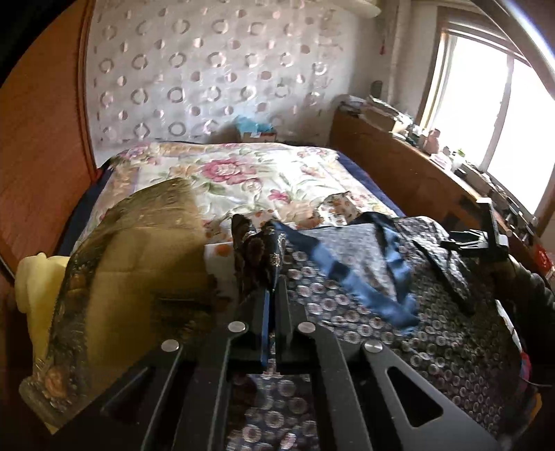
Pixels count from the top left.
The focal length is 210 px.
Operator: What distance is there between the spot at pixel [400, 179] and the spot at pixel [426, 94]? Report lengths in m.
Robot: 0.90m.
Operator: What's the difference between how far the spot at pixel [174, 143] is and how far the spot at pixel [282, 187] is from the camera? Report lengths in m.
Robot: 0.14m.
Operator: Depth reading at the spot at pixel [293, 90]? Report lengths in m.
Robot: 1.56m.
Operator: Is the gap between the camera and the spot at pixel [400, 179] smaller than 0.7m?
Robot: Nope.
